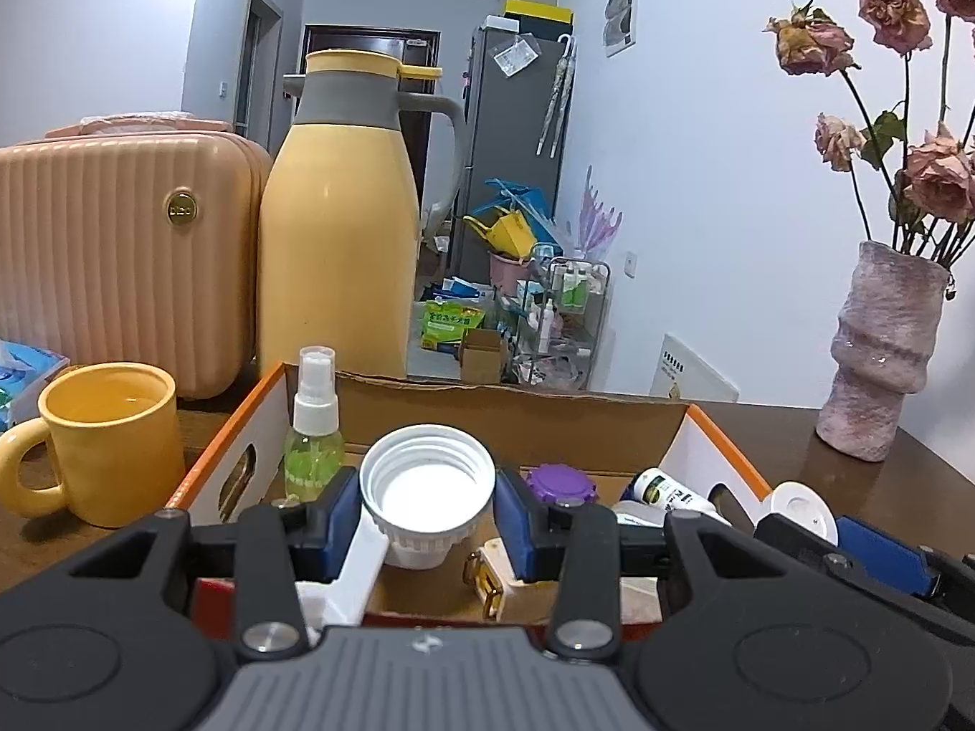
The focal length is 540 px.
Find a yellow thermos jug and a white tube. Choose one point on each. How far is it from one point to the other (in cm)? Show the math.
Yellow thermos jug: pixel (339, 244), depth ≈ 40.3 cm
White tube: pixel (672, 491), depth ≈ 31.9 cm
Difference in the image plane ≈ 28.8 cm
Depth difference = 40.3 - 31.9 = 8.4 cm
Straight-line distance = √(difference in the image plane² + depth difference²) = √(28.8² + 8.4²) = 30.0 cm
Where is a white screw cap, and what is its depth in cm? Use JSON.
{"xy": [429, 491], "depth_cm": 14.7}
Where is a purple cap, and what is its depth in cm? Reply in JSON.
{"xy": [559, 484], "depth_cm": 36.2}
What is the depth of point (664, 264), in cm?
152.3
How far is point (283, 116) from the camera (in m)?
3.933
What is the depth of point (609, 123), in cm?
206.2
